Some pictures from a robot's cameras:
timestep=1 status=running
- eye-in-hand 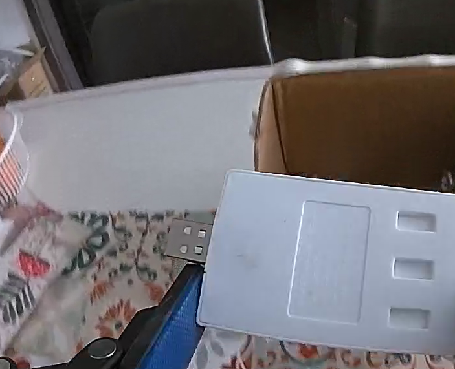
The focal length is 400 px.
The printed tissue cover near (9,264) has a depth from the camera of 38 centimeters.
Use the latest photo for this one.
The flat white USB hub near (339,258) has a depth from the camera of 11 centimeters.
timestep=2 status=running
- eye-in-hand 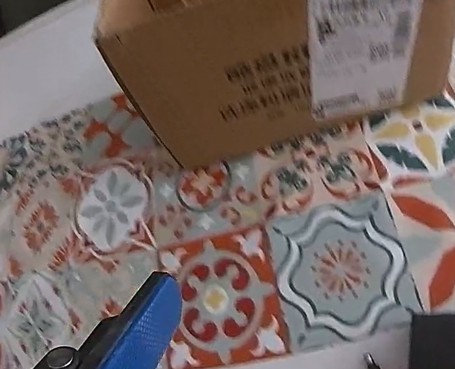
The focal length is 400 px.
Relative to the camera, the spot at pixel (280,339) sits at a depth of 25 centimeters.
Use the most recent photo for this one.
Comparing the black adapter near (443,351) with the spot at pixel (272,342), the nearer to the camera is the black adapter near (443,351).
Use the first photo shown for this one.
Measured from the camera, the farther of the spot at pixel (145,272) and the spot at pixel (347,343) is the spot at pixel (145,272).
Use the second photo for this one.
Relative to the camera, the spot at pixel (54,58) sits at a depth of 53 centimeters.
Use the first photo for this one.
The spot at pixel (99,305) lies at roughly 39 centimeters from the camera.
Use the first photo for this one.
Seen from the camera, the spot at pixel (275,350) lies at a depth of 32 centimeters.
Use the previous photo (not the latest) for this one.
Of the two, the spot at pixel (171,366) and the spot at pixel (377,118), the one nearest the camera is the spot at pixel (171,366).
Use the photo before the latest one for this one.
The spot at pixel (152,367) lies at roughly 8 centimeters from the camera.
